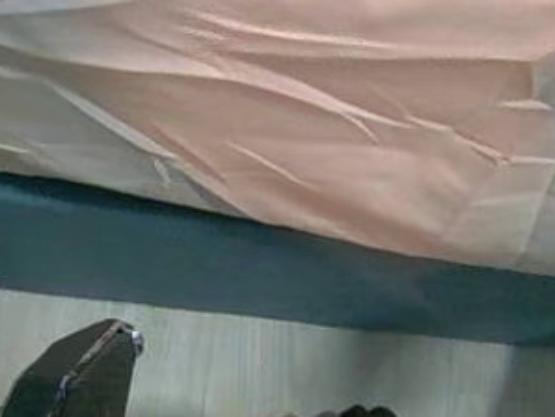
Operator: From the camera's point of view, which is nearer: the surface at (339, 64) or the light wooden floor at (174, 382)?
Robot: The surface at (339, 64) is closest.
Operator: In this picture, how far from the camera is the surface at (338, 343)?
Robot: The surface at (338, 343) sits about 57.0 cm away.
Operator: How much distance lies between the surface at (338, 343) and the light wooden floor at (174, 382), point to point?
Robot: About 12.8 cm, straight-line.
Operator: How far is the surface at (470, 345) from where the picture was taken?
Robot: I'd estimate 57.5 cm.
Operator: what's the real distance the surface at (205, 112) to the surface at (535, 373)
Robot: roughly 39.6 cm
